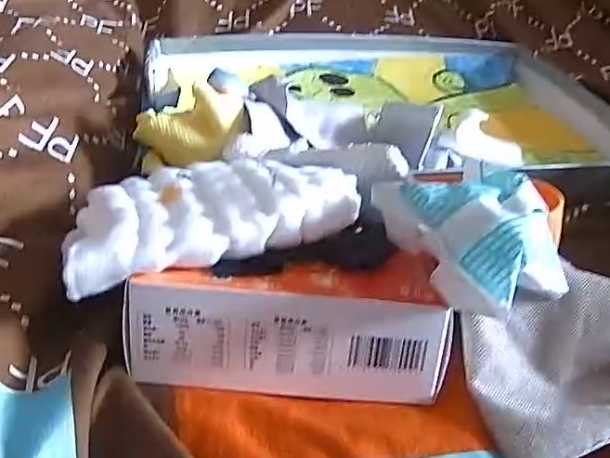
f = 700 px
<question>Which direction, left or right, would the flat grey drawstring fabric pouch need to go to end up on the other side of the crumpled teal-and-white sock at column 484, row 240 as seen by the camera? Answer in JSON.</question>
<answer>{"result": "left"}</answer>
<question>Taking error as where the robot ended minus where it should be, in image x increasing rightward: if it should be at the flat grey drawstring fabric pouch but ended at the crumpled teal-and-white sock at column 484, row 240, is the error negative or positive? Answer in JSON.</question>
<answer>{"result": "negative"}</answer>
